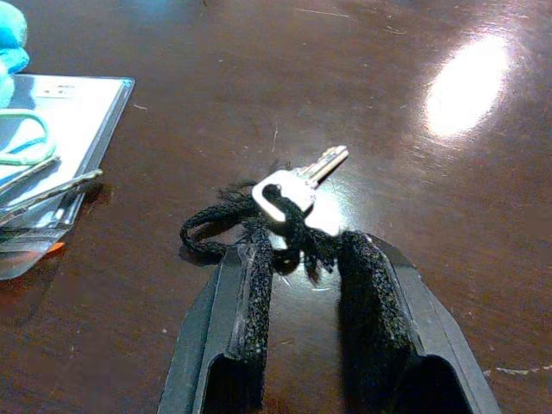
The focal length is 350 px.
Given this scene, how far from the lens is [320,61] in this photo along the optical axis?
19.6 centimetres

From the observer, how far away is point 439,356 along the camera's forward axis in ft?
0.212

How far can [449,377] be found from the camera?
0.063 m

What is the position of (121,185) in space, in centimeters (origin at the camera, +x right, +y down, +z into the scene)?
(-6.6, -0.8, 14.8)

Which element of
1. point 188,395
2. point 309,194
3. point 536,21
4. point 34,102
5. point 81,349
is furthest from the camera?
point 536,21

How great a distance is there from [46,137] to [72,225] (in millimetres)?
49

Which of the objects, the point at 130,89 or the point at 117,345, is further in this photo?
the point at 130,89

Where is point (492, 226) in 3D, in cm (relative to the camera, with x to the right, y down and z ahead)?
(8.4, 0.9, 13.5)

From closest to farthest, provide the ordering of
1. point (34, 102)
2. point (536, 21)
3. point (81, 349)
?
point (81, 349) → point (34, 102) → point (536, 21)

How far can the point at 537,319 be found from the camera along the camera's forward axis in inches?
4.51

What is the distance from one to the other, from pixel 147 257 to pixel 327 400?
0.077 meters

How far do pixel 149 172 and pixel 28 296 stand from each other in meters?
0.063

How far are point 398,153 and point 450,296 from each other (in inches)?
2.64

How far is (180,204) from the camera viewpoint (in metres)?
0.142

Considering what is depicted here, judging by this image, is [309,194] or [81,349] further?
[309,194]

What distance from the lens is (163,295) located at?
0.119 meters

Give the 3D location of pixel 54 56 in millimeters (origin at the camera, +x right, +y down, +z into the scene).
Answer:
(-125, -82, 196)

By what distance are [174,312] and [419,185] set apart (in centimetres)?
10.8

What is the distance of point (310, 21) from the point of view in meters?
0.217

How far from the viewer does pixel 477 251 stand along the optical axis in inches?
5.09

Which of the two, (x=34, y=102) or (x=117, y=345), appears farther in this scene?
(x=34, y=102)

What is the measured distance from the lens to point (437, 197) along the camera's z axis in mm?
144

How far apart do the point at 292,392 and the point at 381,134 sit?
11.7cm
